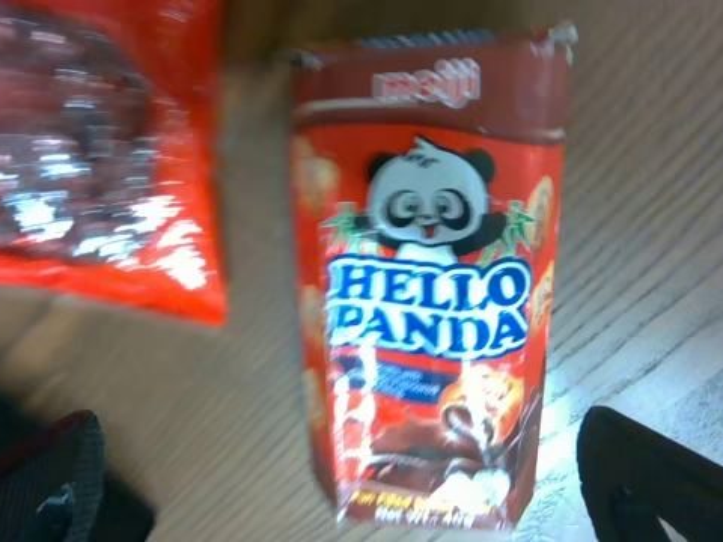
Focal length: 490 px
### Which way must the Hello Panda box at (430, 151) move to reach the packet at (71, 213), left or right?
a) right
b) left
b

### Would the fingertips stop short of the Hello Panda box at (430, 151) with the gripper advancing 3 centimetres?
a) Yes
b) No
a

